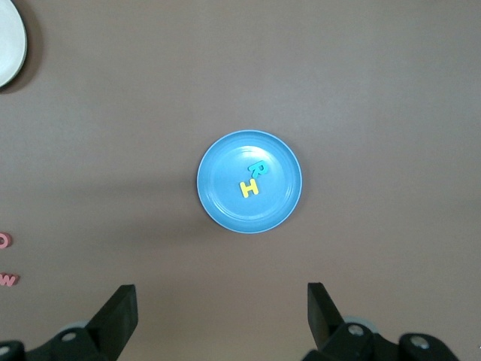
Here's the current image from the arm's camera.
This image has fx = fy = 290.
Relative to the jaws, the side-to-side position of the blue plate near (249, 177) is 30 millimetres right.
From the lens, the blue plate is about 563 millimetres away.
For the jaws to point directly at the blue plate, the camera frame direction is up.
